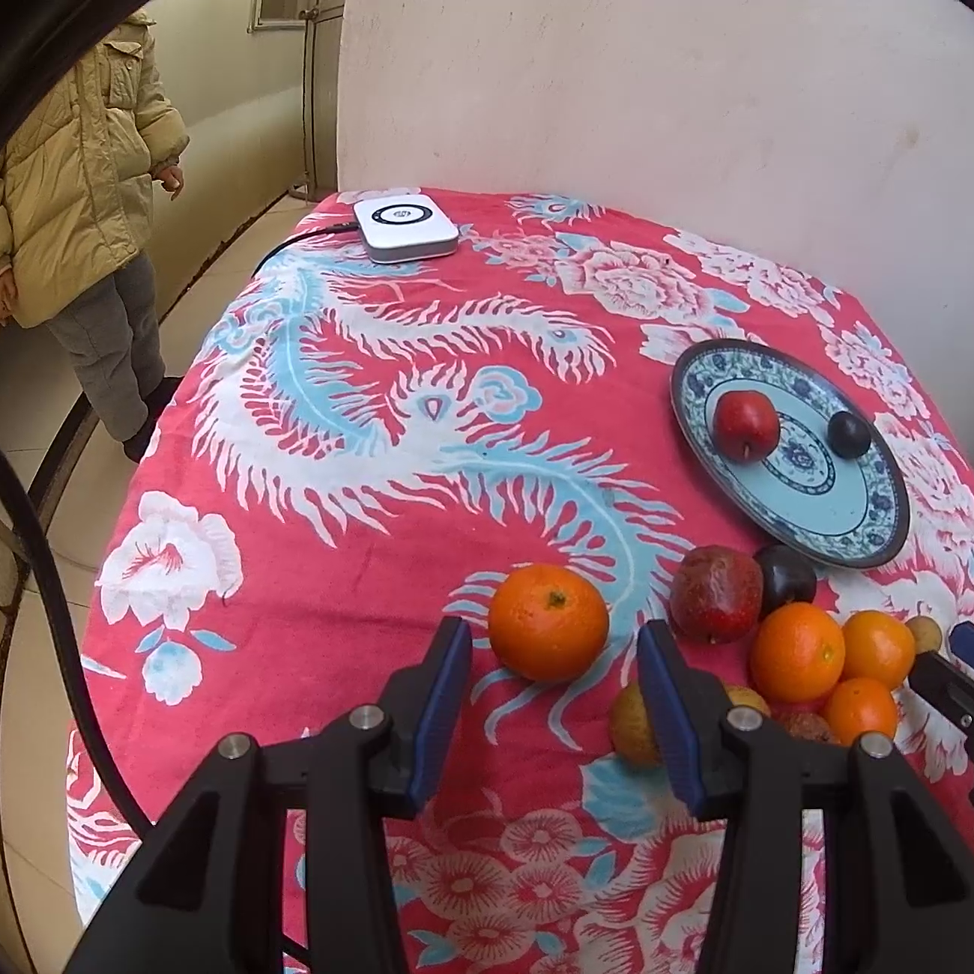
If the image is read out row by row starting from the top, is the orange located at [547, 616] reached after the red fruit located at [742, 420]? yes
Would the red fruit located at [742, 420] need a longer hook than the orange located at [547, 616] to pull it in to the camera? yes
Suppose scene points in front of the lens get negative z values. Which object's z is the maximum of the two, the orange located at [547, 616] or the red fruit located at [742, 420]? the orange
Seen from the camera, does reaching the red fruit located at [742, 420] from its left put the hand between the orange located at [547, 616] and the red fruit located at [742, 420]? yes
